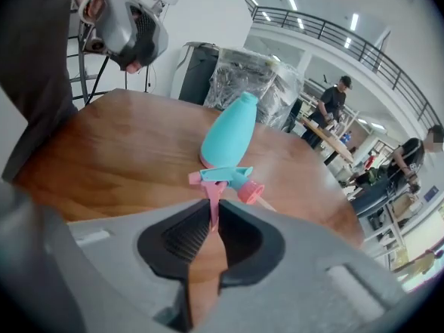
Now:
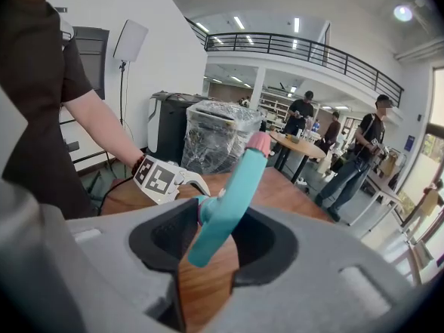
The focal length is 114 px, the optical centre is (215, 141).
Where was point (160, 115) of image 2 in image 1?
[190, 62]
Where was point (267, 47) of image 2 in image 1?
[318, 33]
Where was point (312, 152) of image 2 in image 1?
[342, 151]
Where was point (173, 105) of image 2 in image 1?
[206, 52]
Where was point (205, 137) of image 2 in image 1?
[235, 79]
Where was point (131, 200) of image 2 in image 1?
[121, 104]
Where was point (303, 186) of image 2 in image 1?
hidden
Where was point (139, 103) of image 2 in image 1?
[170, 52]
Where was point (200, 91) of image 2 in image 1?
hidden
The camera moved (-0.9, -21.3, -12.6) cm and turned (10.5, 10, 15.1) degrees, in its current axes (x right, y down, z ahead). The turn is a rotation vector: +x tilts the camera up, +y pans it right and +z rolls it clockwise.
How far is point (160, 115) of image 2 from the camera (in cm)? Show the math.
Match in image 1: (190, 62)
Lens distortion: too large to triangulate
Depth by eye ≈ 124.7 cm
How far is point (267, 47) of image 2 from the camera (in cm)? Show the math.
Match in image 1: (318, 33)
Lens distortion: too large to triangulate
Depth by eye ≈ 292.4 cm
